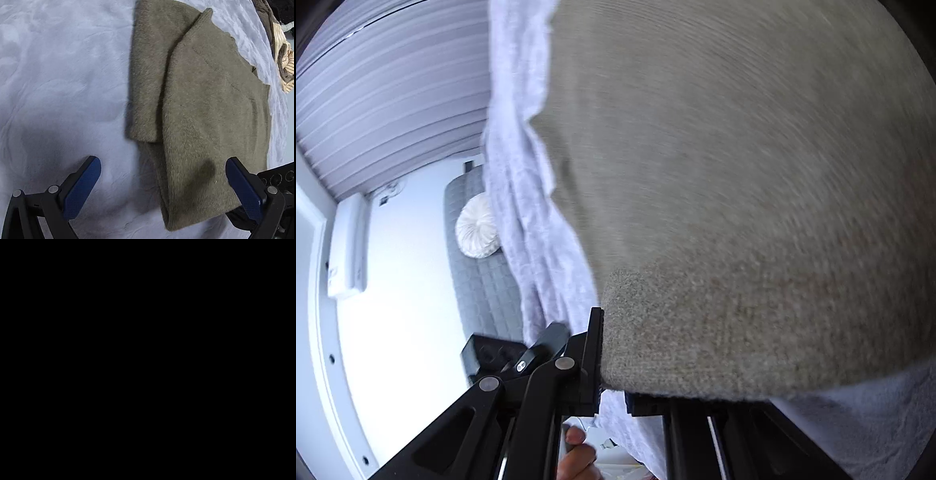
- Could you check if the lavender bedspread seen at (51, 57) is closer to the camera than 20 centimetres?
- Yes
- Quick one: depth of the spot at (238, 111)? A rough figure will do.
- 21 centimetres
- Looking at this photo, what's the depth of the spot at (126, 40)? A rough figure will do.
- 13 centimetres
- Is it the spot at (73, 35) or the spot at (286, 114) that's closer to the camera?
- The spot at (73, 35)
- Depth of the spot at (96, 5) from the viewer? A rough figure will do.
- 11 centimetres
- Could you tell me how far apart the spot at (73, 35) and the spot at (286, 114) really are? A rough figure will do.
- 82 centimetres
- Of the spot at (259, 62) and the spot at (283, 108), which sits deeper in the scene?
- The spot at (283, 108)
